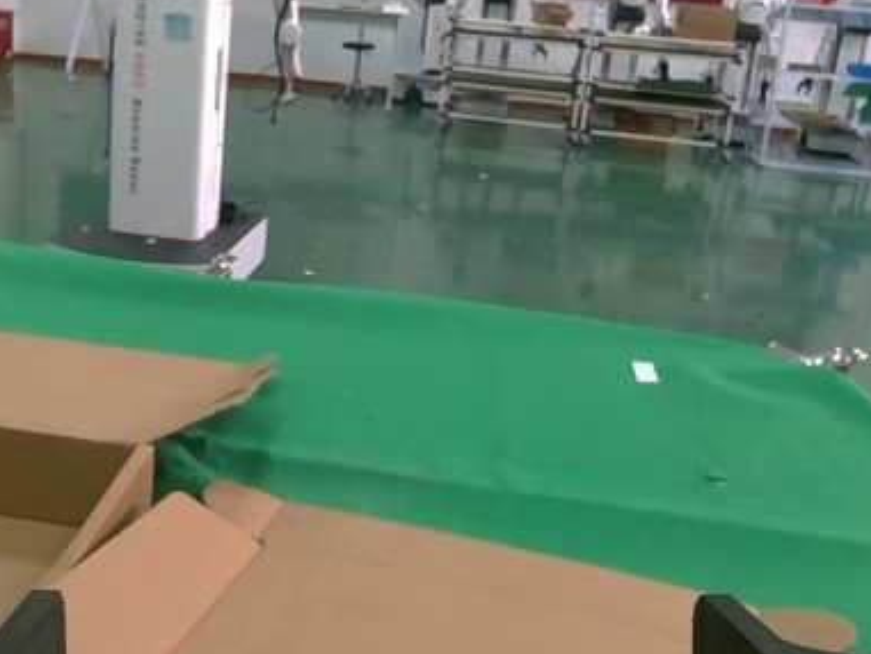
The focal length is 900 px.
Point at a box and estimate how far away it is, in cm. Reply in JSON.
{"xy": [700, 21], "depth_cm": 623.8}
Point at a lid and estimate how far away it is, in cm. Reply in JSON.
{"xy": [10, 380], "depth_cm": 59.8}
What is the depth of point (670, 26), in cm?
628.0
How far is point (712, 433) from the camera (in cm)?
60.3
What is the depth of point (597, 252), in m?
3.877
